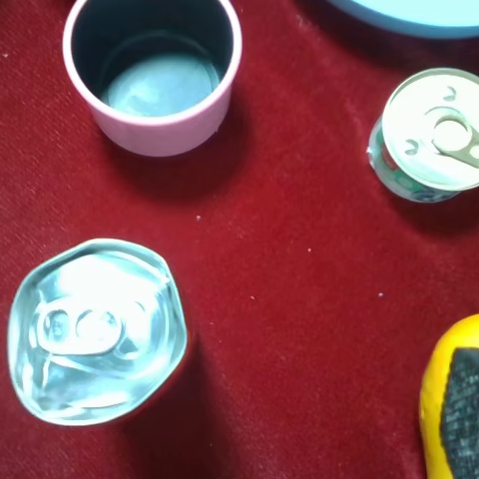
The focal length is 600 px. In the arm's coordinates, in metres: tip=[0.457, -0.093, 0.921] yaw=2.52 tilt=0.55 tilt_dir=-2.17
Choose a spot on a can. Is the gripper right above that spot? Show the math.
Can: at (440, 140)
Where the gripper would land: (207, 361)
Offset right in the picture ≈ 0.120 m
Offset up in the picture ≈ 0.111 m
Picture right, in the arm's axes = (cos(yaw), sin(yaw)) = (cos(2.52), sin(2.52)) = (-0.813, 0.582)
Picture up, in the arm's axes = (-sin(yaw), cos(yaw)) = (-0.582, -0.813)
Move = offset right * picture right + offset up * picture up = 0.120 * (-0.813, 0.582) + 0.111 * (-0.582, -0.813) = (-0.162, -0.020) m
Goal = tip + move = (0.457, -0.093) + (-0.162, -0.020) = (0.295, -0.113) m
Distance to move = sqrt((-0.162)^2 + (-0.020)^2) = 0.163 m
Lined up (within 0.02 m)? 0.163 >= 0.02, so no
